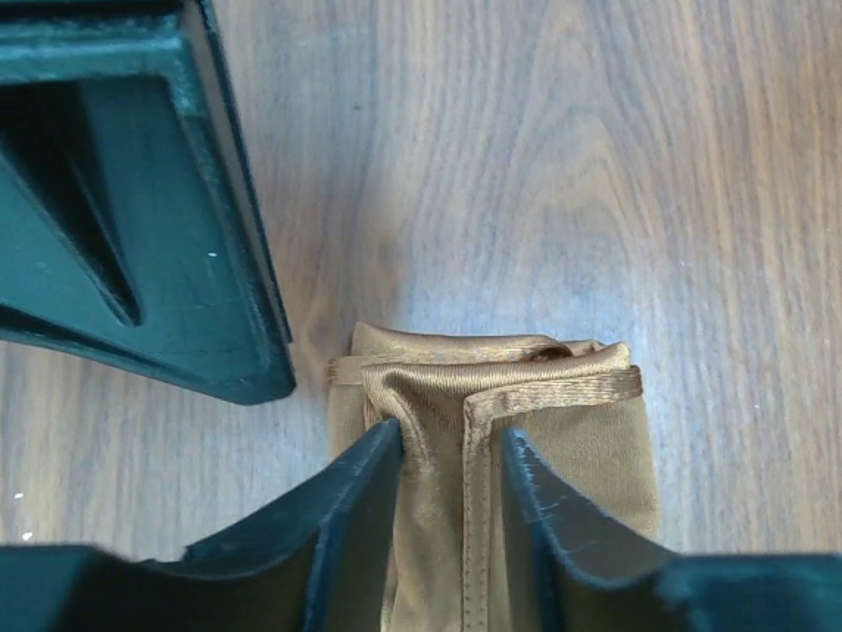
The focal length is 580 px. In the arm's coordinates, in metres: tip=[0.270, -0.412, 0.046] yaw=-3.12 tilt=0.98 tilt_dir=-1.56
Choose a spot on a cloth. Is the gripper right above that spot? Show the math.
Cloth: pixel (452, 391)
Where the gripper would land: (451, 437)
Error right in the image ≈ 0.001 m
Error up in the image ≈ 0.012 m
Image right, in the arm's axes = (cos(yaw), sin(yaw)) = (cos(-3.12), sin(-3.12)) = (-1.000, -0.022)
Image up, in the arm's axes = (-sin(yaw), cos(yaw)) = (0.022, -1.000)
Move = error right × image right + error up × image up = 0.001 × (-1.000, -0.022) + 0.012 × (0.022, -1.000) = (-0.001, -0.012) m
New position = tip + move = (0.270, -0.412) + (-0.001, -0.012) = (0.269, -0.424) m
Length of the move = √((-0.001)² + (-0.012)²) = 0.012 m
Lined up (within 0.02 m)? 0.012 < 0.02, so yes
